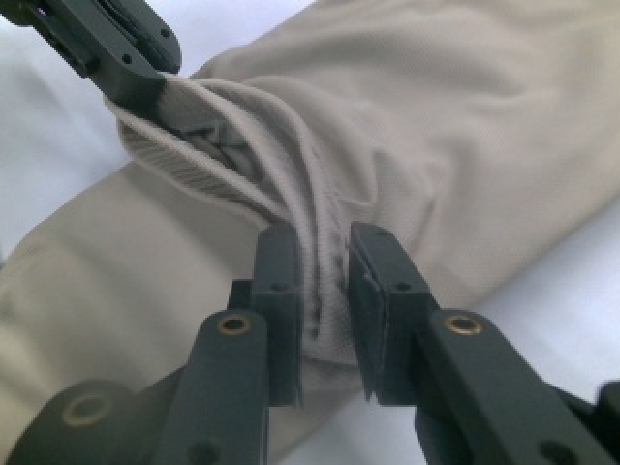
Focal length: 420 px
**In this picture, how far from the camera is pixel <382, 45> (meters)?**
It's 0.172 meters away.

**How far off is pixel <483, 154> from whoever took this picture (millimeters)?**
Somewhere near 141 millimeters.

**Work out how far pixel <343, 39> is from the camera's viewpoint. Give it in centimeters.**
Somewhere near 17.2 centimeters.

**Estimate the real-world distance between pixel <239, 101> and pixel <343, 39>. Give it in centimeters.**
Around 6.3 centimeters.

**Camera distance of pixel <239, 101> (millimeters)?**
Close to 136 millimeters.

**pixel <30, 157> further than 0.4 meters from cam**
No.

